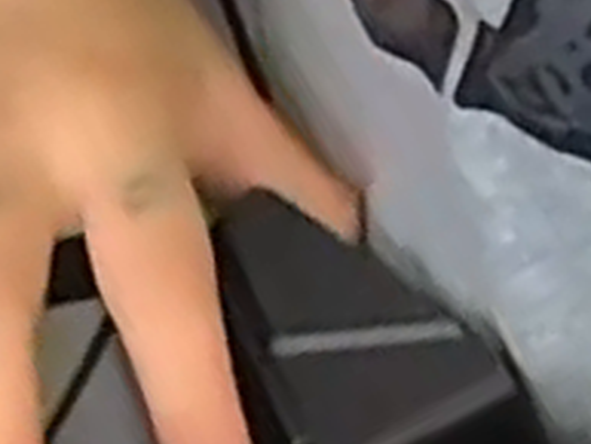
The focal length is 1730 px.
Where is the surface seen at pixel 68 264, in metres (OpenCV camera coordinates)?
(-0.042, 0.008, 0.319)

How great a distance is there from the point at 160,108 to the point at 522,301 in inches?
3.04

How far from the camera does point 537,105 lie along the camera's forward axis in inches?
9.84

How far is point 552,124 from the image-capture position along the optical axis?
0.828 feet

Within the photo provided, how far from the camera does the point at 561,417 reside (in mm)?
323

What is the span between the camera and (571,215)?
0.27 m

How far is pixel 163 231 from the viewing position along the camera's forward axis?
305 millimetres

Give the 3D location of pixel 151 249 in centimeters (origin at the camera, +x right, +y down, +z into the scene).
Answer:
(-2.5, 0.5, 30.4)

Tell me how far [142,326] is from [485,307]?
0.06 metres

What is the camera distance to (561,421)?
32.4cm

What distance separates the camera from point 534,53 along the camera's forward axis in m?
0.24

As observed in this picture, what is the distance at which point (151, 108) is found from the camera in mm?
325

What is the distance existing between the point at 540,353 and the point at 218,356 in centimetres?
5.7

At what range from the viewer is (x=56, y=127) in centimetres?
31.8

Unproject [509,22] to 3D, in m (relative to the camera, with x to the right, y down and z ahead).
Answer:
(0.028, -0.027, 0.237)
